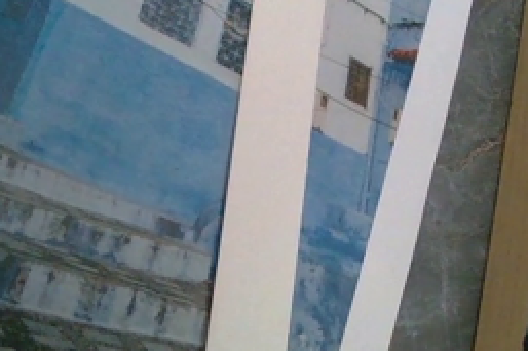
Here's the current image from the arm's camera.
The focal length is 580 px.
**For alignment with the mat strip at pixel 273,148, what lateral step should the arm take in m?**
0.010 meters to the right.

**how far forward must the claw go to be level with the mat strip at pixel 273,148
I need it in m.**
About 0.080 meters along the axis.

